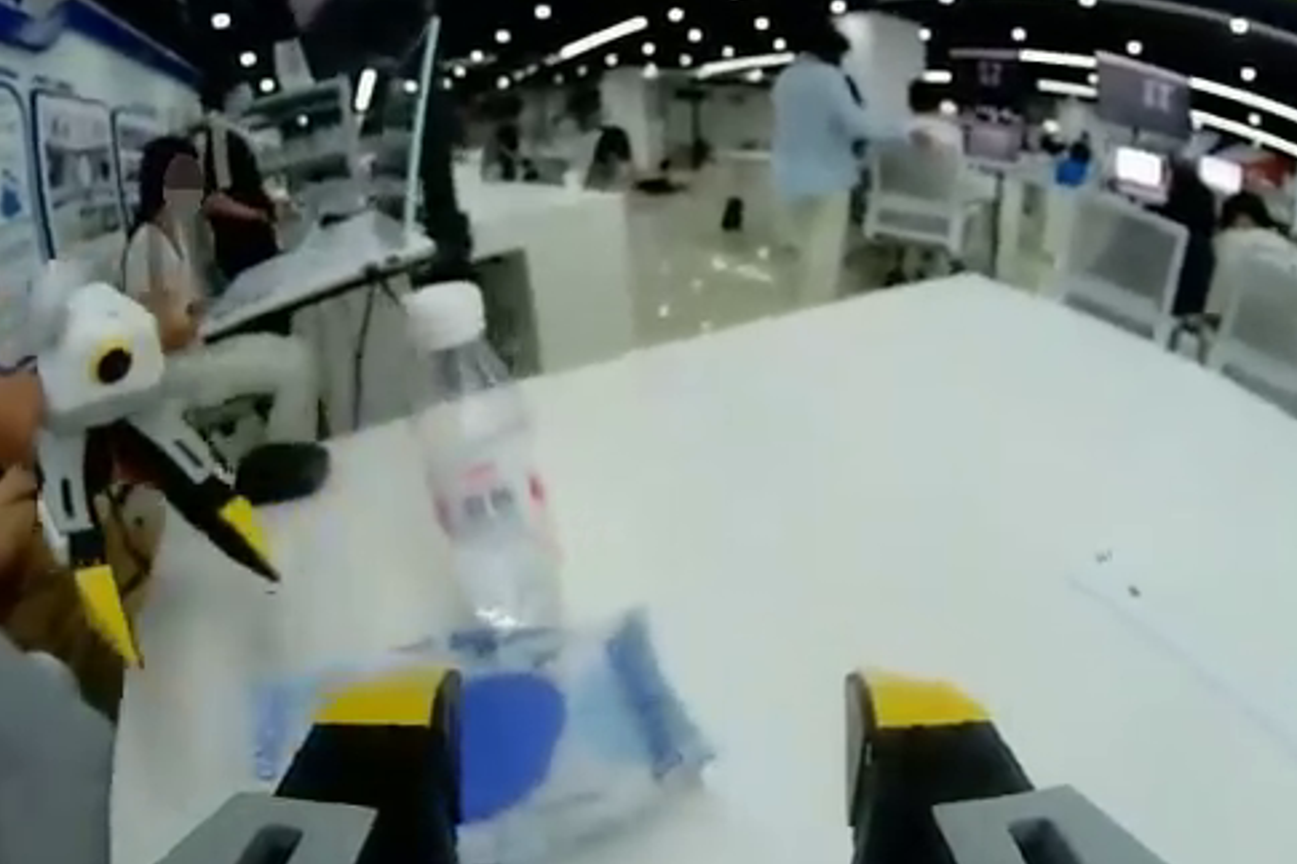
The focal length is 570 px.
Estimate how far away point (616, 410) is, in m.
0.494
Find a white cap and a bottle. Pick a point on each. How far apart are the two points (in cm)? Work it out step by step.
White cap: pixel (450, 319), depth: about 21.9 cm
Bottle: pixel (472, 421), depth: about 23.1 cm
Difference in the image plane: about 4.2 cm
Depth difference = 23.1 - 21.9 = 1.2 cm
Distance = sqrt(difference in the image plane^2 + depth difference^2) = sqrt(4.2^2 + 1.2^2) = 4.4 cm
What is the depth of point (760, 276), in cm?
378.9
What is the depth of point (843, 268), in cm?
282.1
